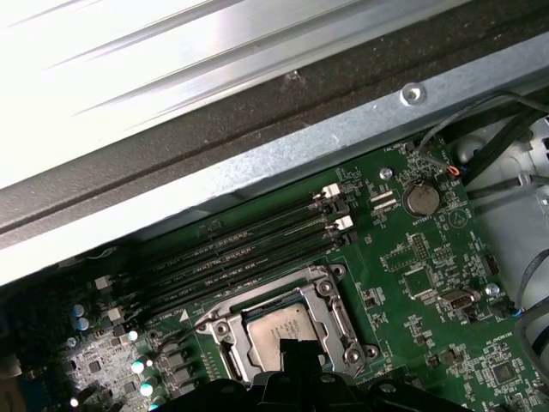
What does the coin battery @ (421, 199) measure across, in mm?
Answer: approx. 22 millimetres
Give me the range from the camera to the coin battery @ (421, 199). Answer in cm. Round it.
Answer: approx. 21 centimetres
